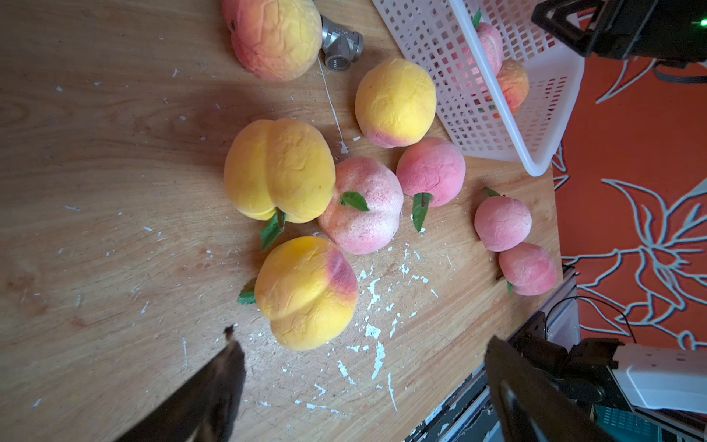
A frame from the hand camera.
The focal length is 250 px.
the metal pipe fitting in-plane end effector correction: left: 1.4cm / up: 11.9cm
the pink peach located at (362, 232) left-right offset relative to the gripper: right: 0.4cm
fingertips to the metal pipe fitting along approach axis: 22.2cm
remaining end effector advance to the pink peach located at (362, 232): 10.8cm
